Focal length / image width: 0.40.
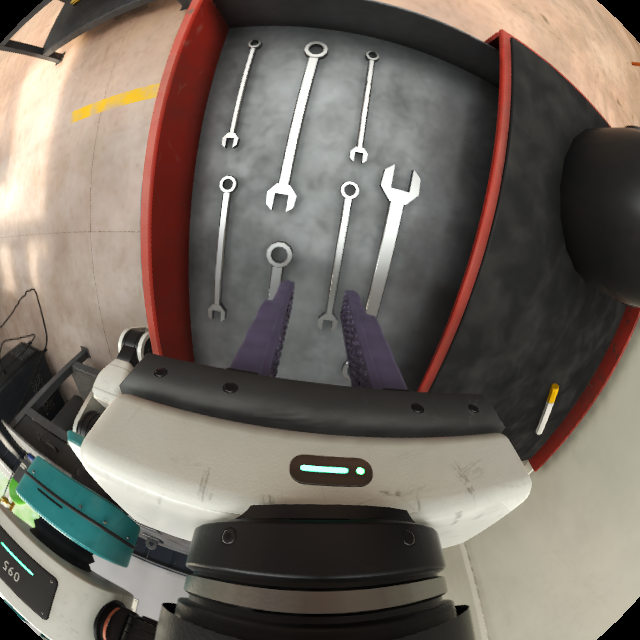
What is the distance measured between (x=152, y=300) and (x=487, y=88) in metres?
0.510

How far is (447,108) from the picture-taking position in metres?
0.214

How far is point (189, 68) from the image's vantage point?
0.147 meters

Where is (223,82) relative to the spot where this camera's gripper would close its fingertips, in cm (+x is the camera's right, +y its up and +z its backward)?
(-11.7, 27.5, 0.7)

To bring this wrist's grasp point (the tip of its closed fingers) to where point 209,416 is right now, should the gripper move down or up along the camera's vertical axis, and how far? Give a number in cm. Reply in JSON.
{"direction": "down", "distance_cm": 4.3}

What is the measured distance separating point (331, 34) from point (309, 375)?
49.0cm

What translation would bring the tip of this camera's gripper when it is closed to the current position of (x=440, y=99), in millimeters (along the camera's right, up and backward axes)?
(153, 260, -2)

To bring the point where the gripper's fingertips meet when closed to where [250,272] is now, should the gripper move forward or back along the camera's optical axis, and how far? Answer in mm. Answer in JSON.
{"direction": "forward", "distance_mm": 107}

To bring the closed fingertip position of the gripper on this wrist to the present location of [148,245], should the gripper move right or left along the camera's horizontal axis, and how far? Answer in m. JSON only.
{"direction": "left", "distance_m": 0.171}

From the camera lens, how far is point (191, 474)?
0.042 meters

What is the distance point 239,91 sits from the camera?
20.4 centimetres

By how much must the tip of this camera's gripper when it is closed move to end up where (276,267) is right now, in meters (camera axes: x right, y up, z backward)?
(-0.052, 0.047, -0.098)

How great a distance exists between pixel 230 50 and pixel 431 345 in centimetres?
51.0

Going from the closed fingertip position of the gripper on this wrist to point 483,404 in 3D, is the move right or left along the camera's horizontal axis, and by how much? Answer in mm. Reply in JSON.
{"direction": "right", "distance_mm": 63}

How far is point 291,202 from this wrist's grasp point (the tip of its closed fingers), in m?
0.136

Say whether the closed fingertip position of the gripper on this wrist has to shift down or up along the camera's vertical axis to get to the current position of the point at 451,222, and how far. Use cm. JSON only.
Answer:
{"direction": "up", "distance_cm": 10.9}

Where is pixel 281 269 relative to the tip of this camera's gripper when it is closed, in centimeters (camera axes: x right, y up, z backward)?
(-4.6, 4.5, -9.9)

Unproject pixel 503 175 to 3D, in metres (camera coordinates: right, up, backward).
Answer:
(0.169, 0.133, -0.165)

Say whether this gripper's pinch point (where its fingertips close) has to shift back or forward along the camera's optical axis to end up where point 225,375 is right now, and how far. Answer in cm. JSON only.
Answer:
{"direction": "back", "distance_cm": 13.3}

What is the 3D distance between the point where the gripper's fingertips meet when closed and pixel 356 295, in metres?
0.033
